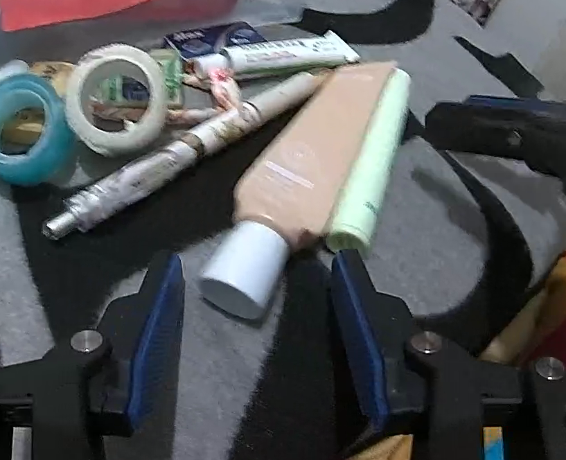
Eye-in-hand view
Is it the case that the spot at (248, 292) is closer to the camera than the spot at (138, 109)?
Yes.
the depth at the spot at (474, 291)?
0.154 meters.
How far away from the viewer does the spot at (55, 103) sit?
0.131 meters.
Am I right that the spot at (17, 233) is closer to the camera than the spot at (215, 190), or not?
Yes.
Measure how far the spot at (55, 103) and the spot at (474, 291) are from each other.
0.172 meters.
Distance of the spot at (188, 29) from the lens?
0.199 meters.
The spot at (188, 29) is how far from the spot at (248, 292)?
0.151 meters.
